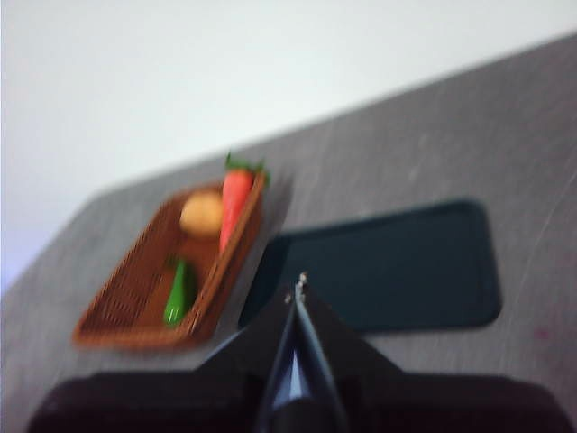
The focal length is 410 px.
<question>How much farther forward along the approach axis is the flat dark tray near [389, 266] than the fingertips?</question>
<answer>~270 millimetres</answer>
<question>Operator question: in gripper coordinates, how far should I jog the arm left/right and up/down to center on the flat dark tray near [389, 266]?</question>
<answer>Right by 97 millimetres; down by 131 millimetres</answer>
